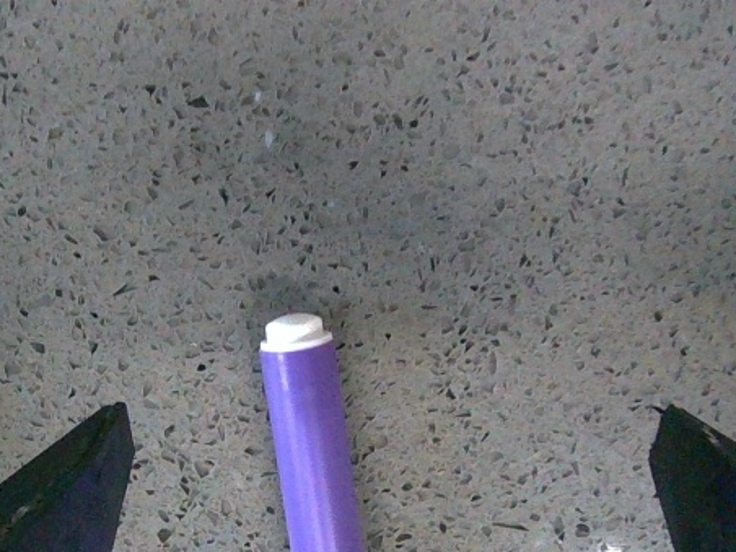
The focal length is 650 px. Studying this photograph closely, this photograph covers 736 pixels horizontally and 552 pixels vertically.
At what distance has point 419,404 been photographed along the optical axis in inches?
5.73

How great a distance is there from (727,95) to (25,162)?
0.156m

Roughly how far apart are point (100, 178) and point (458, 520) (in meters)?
0.109

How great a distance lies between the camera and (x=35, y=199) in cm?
13.3

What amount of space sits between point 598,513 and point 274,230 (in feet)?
0.324

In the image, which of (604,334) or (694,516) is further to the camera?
(604,334)

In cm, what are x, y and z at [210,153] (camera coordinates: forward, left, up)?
(13.8, 3.4, 2.6)

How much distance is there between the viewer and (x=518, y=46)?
0.147 meters

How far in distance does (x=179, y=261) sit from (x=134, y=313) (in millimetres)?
15

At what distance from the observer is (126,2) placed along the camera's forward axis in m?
0.135

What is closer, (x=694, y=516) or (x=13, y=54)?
(x=694, y=516)

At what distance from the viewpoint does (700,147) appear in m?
0.154

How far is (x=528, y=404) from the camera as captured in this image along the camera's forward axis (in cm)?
14.9

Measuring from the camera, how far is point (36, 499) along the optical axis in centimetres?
7.1

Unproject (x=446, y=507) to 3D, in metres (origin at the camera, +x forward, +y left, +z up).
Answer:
(0.146, -0.018, -0.052)

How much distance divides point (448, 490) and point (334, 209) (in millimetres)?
68

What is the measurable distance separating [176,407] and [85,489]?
59mm

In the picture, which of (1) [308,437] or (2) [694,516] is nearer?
(2) [694,516]

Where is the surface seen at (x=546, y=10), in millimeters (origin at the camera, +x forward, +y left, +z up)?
(148, -39, 59)

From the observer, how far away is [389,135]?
143 millimetres

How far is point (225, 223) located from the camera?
5.45 inches
